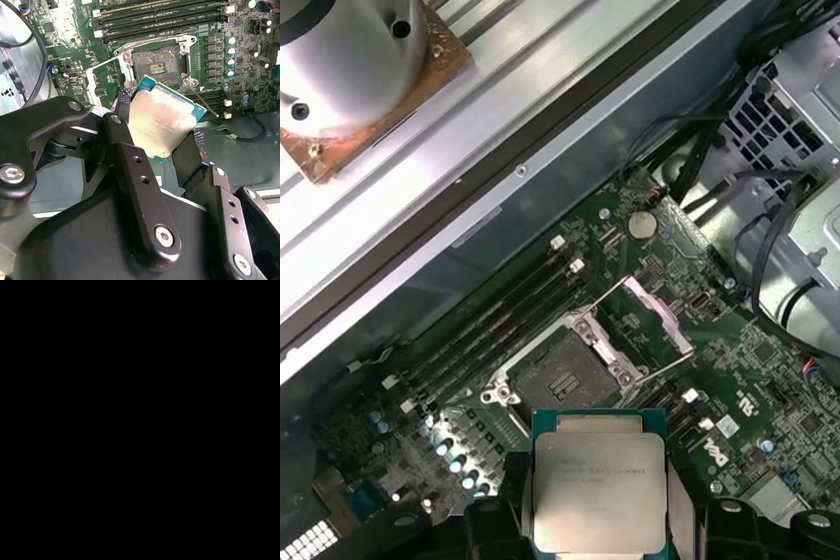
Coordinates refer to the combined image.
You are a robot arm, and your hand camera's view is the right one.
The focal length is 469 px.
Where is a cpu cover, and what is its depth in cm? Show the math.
Position in the image: (666, 318)
Endpoints: (630, 277), (691, 350)
Size in pixels = √((691 − 630)² + (350 − 277)²) = 95 px
Physical size ≈ 6.5 cm
Depth = focal length × physical size ÷ size in pixels = 469 × 6.5 ÷ 95 = 32.1 cm
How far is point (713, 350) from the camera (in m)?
0.326
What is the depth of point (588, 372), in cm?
32.3
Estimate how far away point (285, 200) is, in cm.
35.9
